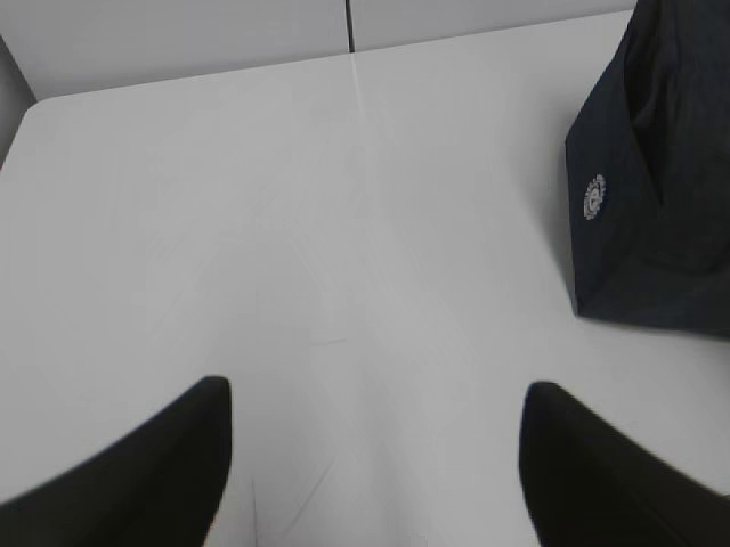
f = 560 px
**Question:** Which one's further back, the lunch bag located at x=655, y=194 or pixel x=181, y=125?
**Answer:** pixel x=181, y=125

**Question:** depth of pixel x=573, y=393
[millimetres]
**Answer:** 358

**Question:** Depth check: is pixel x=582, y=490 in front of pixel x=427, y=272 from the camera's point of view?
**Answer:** Yes

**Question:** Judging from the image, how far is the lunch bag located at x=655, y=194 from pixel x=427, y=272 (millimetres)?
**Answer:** 180

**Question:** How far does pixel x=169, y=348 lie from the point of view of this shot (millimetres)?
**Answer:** 403

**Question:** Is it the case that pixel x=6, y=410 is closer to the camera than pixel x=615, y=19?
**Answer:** Yes

